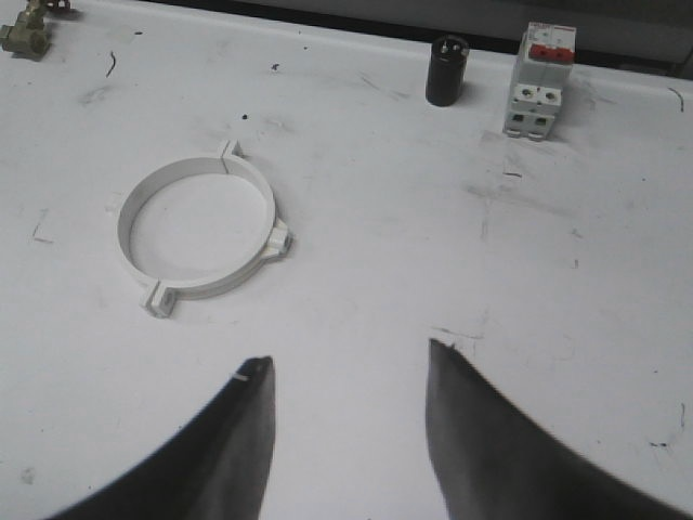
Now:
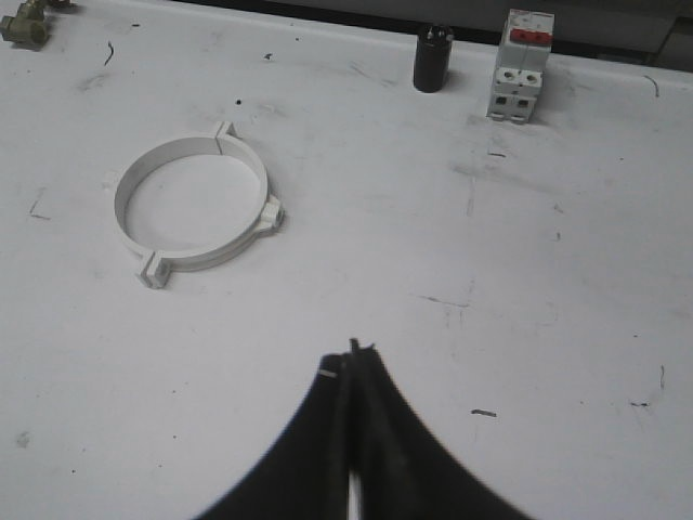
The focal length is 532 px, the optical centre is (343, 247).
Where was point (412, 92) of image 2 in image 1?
[424, 106]
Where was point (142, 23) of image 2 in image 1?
[145, 31]
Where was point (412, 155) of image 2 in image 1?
[424, 174]
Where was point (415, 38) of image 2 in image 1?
[427, 47]
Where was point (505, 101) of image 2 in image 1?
[522, 118]
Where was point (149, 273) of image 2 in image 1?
[154, 304]
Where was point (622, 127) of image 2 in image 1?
[644, 144]
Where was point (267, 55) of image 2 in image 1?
[274, 66]
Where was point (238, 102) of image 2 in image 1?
[244, 117]
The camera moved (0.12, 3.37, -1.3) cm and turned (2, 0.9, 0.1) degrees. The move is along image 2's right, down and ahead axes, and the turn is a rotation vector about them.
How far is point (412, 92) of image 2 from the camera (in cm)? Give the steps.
Same point in image 1: (424, 106)
Lens distortion: small
With the camera's turn undone = (424, 106) rotated by (-2, -0.9, -0.1) degrees = (415, 126)
Disparity in y = 126 − 92 = 34 px
Pixels from centre = 126 − 247 = -121 px
Depth = (focal length × move down − pixels from centre × move ahead) / disparity = (532 × 3.37 − (-121) × (-1.3)) / 34 = (1792.84 − 157.3) / 34 = 1635.54 / 34 = 48.1 cm
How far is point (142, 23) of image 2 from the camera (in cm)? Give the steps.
Same point in image 1: (145, 31)
Lens distortion: small
With the camera's turn undone = (145, 31) rotated by (-2, -0.9, -0.1) degrees = (138, 51)
Disparity in y = 51 − 23 = 28 px
Pixels from centre = 51 − 247 = -196 px
Depth = (focal length × move down − pixels from centre × move ahead) / disparity = (532 × 3.37 − (-196) × (-1.3)) / 28 = (1792.84 − 254.8) / 28 = 1538.04 / 28 = 54.9 cm
